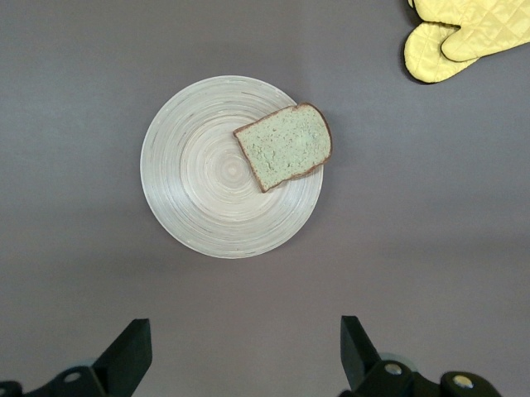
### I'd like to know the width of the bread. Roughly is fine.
14 centimeters

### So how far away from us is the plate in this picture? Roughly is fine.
57 centimeters

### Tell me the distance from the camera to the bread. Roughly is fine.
52 centimeters

